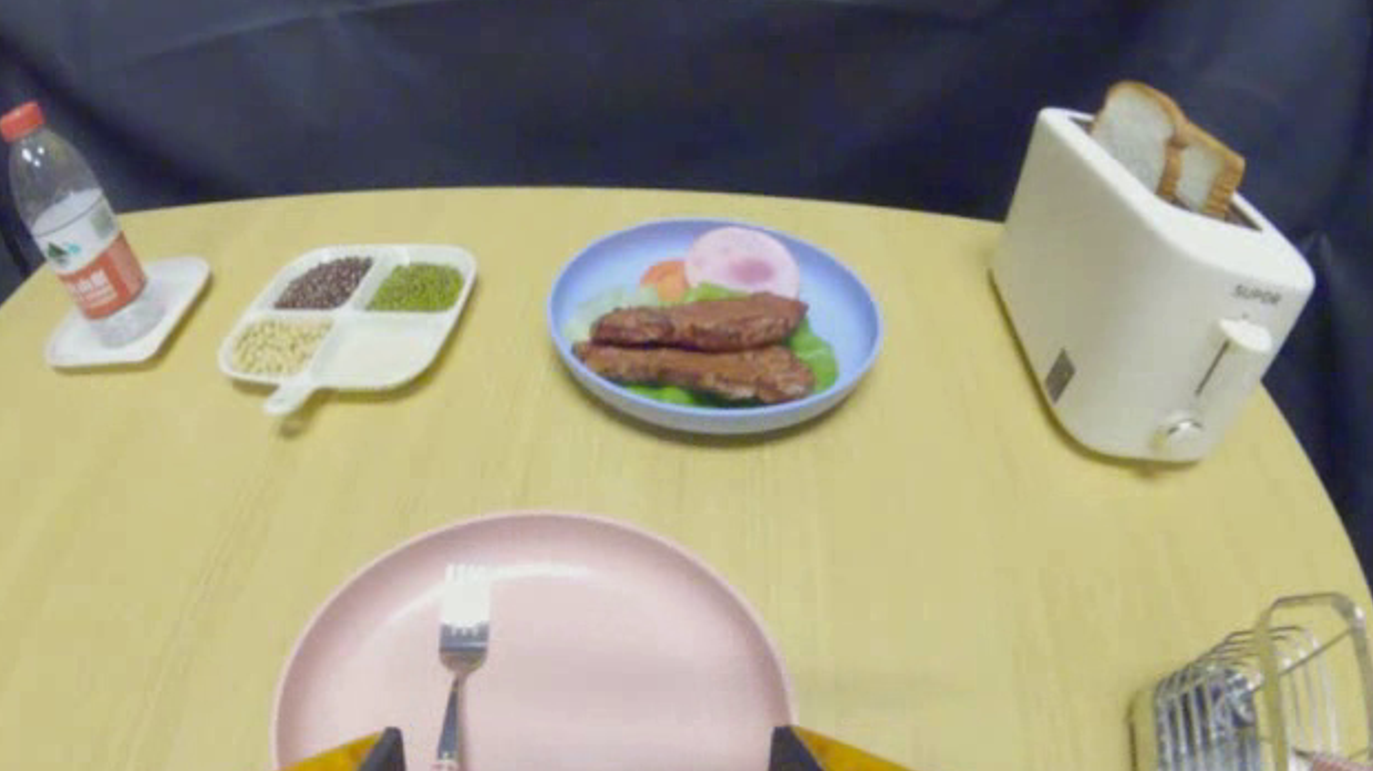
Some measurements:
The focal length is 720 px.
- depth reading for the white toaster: 0.283 meters
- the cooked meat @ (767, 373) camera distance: 0.361 meters
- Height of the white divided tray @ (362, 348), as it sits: 0.024 meters
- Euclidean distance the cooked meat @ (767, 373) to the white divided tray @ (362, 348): 0.244 meters
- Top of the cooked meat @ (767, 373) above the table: 0.041 meters
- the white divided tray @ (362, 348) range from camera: 0.423 meters
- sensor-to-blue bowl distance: 0.435 meters
